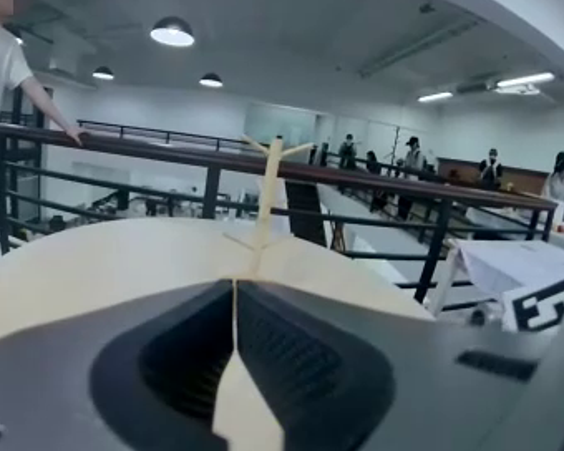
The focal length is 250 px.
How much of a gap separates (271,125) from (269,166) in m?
6.29

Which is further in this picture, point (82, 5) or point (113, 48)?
point (113, 48)

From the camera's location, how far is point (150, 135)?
18.239 ft

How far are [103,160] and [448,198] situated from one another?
717.5 cm

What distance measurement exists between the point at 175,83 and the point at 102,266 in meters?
6.20

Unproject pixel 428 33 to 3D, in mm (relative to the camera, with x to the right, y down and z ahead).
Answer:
(2919, -3292, 3538)

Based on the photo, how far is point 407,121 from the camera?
6306 millimetres

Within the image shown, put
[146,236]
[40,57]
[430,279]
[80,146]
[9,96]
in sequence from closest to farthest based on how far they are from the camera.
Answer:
[146,236], [80,146], [430,279], [40,57], [9,96]

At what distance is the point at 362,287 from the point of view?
0.68 metres

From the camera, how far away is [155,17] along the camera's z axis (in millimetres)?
3309

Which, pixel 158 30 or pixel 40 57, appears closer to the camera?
pixel 158 30

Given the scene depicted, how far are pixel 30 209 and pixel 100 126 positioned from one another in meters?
2.98

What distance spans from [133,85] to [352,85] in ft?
18.87

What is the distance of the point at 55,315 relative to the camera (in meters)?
0.33

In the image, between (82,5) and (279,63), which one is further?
(279,63)

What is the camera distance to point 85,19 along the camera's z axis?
293.6cm

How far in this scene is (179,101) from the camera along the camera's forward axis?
17.539ft

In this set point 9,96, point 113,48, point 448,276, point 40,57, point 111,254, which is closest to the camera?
point 111,254

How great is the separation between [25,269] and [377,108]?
721.7 centimetres

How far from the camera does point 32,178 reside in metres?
4.46

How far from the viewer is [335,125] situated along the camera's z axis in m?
6.28

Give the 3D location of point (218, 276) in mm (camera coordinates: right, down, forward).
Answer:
(-148, 124, 594)

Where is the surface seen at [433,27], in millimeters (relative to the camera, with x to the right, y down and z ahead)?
(2872, -3223, 3280)
